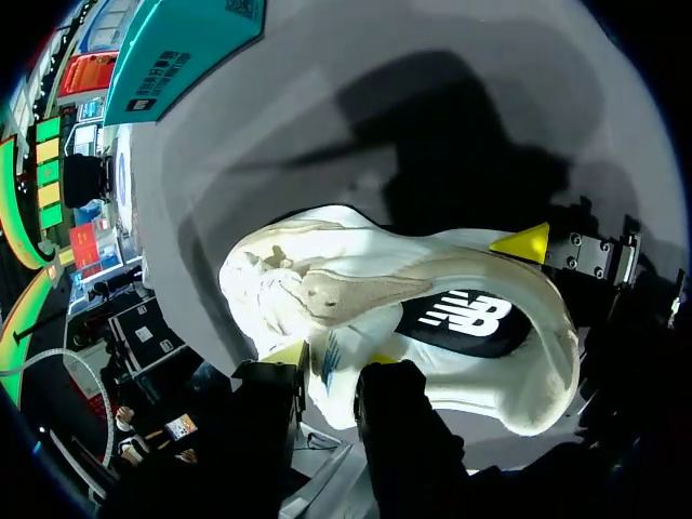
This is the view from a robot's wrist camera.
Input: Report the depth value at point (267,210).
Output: Approximately 228 mm
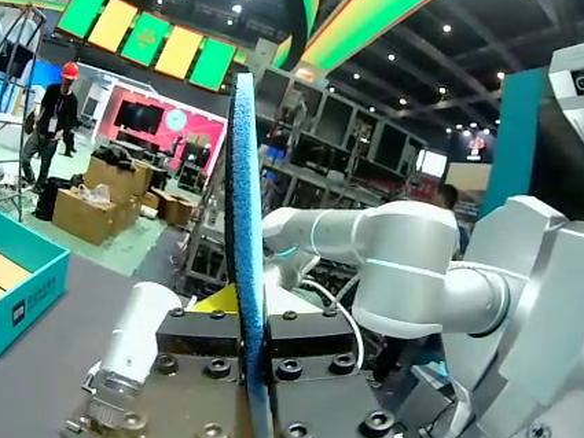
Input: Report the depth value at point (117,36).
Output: Approximately 5146 mm
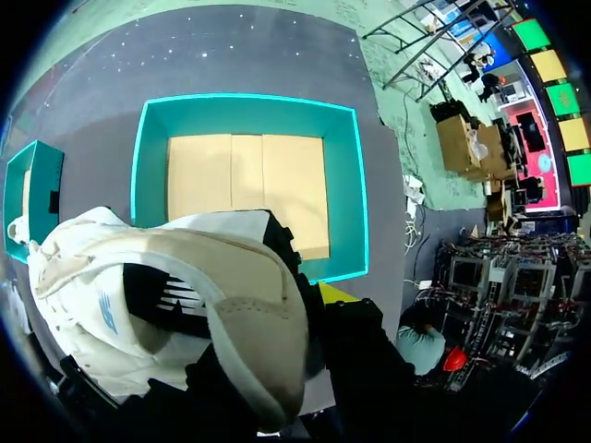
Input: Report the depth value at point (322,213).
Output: Approximately 439 mm
